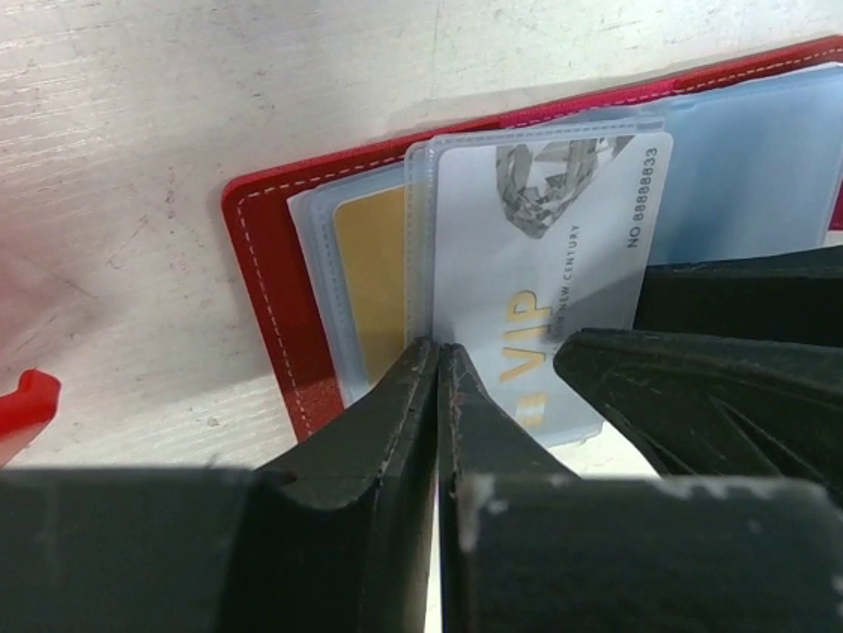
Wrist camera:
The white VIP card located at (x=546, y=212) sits 0.040m from the gripper's fingertips.
